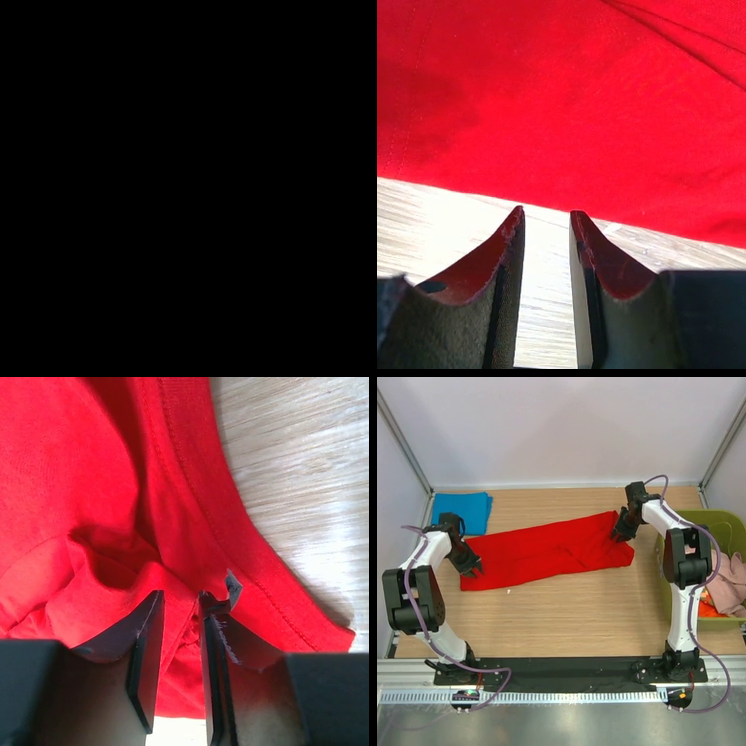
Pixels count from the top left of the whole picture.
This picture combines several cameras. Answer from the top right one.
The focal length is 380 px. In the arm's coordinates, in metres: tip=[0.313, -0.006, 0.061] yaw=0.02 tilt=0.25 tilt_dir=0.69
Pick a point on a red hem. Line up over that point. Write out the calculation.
Red hem: at (406, 114)
Going straight down, the gripper lands at: (531, 145)
Gap right in the picture ≈ -0.049 m
Gap up in the picture ≈ 0.032 m
Picture right, in the arm's axes = (cos(yaw), sin(yaw)) = (cos(0.02), sin(0.02)) = (1.000, 0.020)
Picture up, in the arm's axes = (-sin(yaw), cos(yaw)) = (-0.020, 1.000)
Move = gap right * picture right + gap up * picture up = -0.049 * (1.000, 0.020) + 0.032 * (-0.020, 1.000) = (-0.050, 0.031) m
New position = tip + move = (0.313, -0.006) + (-0.050, 0.031) = (0.263, 0.025) m
Distance to move = sqrt((-0.050)^2 + 0.031^2) = 0.059 m
Lined up before moving (within 0.02 m)? 0.059 >= 0.02, so no
